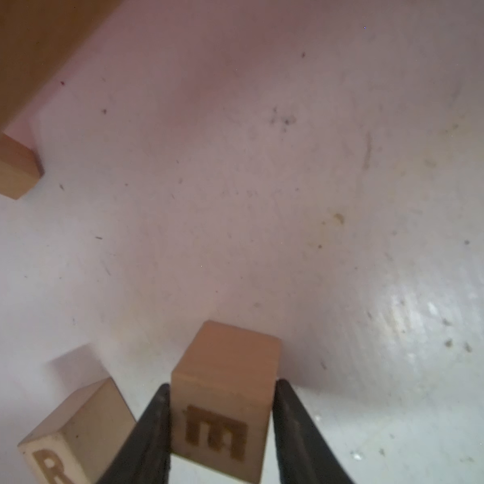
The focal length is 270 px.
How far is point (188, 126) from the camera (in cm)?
9.5
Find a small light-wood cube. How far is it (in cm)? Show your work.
Location: (224, 374)
Edge pixels: (171, 392), (271, 408)
Apparent size = √((271 − 171)² + (408 − 392)²) = 101 px
Actual size ≈ 3.0 cm
Depth = focal length × actual size / apparent size = 270 × 3.0 / 101 = 8.0 cm
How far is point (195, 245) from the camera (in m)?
0.104
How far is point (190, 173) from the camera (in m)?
0.098
